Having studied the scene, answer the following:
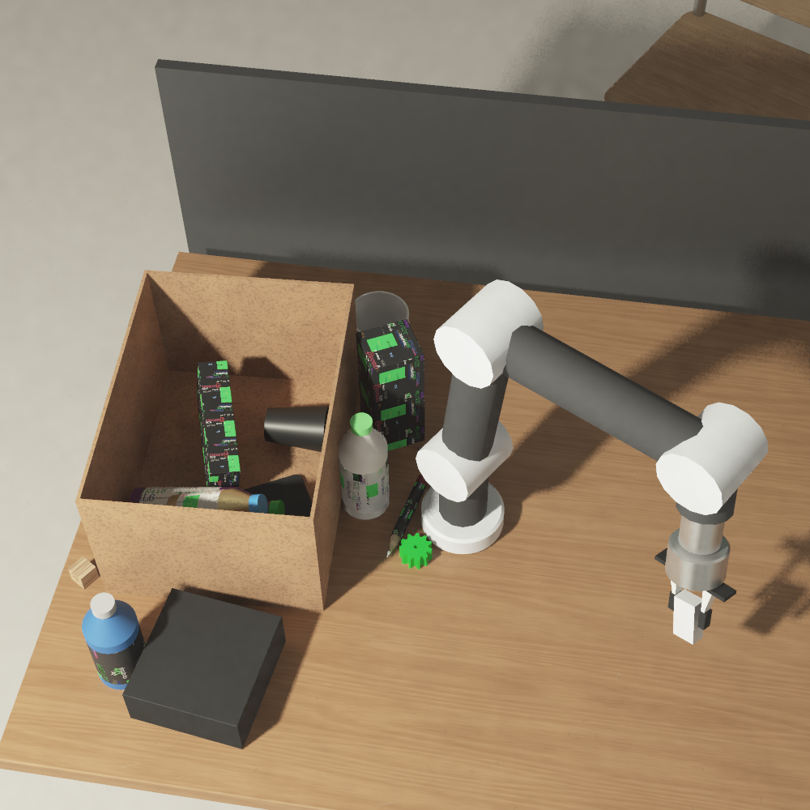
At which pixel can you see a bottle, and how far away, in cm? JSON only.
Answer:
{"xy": [112, 639], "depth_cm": 177.5}

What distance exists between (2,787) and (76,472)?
2.376ft

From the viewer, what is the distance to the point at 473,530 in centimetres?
197.0

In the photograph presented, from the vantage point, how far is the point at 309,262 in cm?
243.3

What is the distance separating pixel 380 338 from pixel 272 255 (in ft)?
1.706

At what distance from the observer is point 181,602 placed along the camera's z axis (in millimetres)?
1870

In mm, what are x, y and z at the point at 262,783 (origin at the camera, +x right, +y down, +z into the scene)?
(-178, 472, 1782)

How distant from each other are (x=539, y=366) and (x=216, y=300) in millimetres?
610

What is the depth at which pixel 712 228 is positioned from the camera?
7.299 ft

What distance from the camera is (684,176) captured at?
7.057 feet

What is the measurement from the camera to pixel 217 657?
1820 mm

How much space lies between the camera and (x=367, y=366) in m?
1.974

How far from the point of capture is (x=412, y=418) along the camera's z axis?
2059 millimetres

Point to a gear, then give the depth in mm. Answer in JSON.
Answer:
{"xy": [415, 551], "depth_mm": 1965}

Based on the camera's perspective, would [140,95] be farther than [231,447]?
Yes

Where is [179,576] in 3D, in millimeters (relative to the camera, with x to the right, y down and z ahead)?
(-300, 228, 1901)

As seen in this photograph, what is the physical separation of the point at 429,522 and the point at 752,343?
61.6 centimetres

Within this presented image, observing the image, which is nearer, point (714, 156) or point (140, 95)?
point (714, 156)

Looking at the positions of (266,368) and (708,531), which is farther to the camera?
(266,368)
